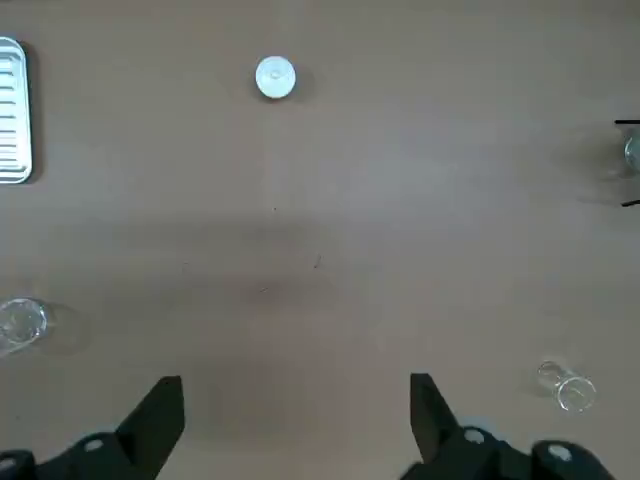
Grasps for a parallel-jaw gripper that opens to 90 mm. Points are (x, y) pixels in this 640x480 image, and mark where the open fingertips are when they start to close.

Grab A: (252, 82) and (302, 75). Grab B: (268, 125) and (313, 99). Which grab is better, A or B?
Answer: A

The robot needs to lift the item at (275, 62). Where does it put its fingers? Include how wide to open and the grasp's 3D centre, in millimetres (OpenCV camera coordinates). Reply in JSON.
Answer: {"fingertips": [[254, 94], [302, 72]], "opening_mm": 72, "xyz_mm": [-59, -216, 527]}

